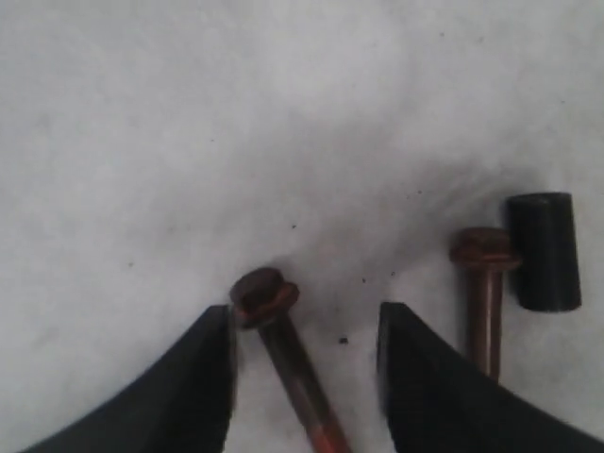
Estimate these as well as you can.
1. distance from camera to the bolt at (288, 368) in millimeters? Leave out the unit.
138
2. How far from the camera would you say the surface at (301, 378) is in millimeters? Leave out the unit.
138
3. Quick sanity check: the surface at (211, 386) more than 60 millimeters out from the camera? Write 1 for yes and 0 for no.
1
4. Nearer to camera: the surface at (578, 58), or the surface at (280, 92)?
surface at (280, 92)
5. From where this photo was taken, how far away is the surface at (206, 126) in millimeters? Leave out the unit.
145
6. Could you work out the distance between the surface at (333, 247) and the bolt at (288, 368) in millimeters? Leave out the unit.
41
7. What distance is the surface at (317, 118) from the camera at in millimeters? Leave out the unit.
152
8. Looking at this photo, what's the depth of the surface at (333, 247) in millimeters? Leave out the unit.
154
